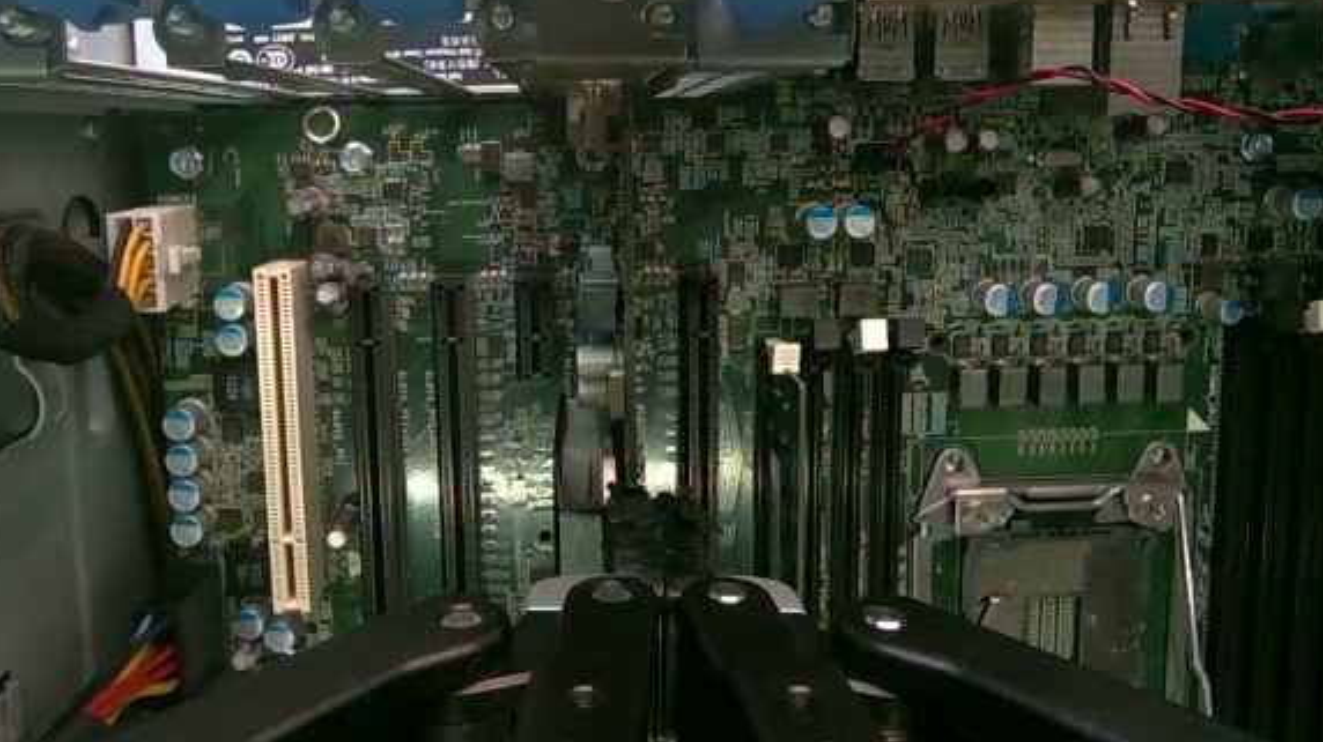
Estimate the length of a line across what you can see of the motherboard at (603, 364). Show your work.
Physical size ≈ 27.4 cm
Edge pixels: (166, 348), (1222, 388)
Size in pixels = sqrt((1222 - 166)^2 + (388 - 348)^2) = 1057 px
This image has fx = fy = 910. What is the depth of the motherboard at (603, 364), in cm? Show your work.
Depth = focal length * physical size / size in pixels = 910 * 27.4 / 1057 = 23.6 cm
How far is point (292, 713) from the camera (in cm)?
8.4
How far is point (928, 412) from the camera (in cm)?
23.6
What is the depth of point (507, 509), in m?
0.235
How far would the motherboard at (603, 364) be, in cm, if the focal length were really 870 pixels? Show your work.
Depth = focal length * physical size / size in pixels = 870 * 27.4 / 1057 = 22.6 cm
